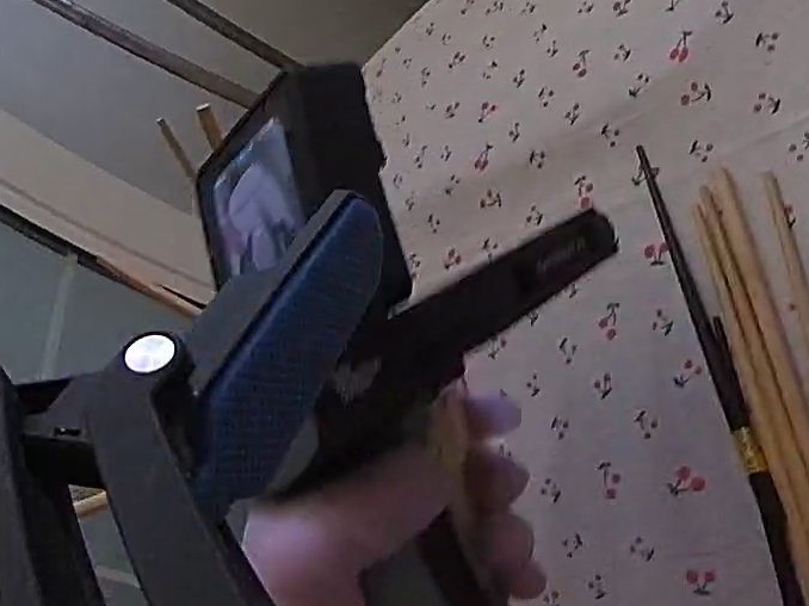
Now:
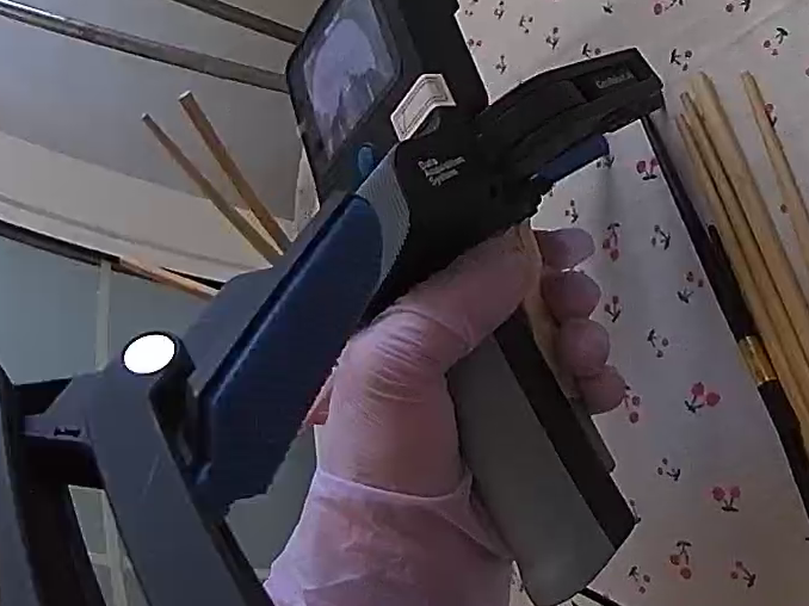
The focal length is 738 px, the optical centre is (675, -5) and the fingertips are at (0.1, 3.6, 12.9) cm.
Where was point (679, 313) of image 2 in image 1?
[673, 398]
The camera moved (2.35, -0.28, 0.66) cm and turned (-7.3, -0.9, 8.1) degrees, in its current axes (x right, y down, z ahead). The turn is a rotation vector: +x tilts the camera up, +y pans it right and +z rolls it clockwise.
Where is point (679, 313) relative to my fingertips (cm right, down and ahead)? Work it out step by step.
Match in image 1: (673, 398)
Lens distortion: too large to triangulate
Depth ≈ 29.5 cm
Right of the camera ≈ 0.2 cm
Down from the camera ≈ 13.6 cm
From the fingertips = (right, down, depth) - fingertips = (0.2, 13.6, 29.5) - (0.1, 3.6, 12.9) = (0.1, 10.0, 16.6) cm
Would the fingertips close on that exact spot? no
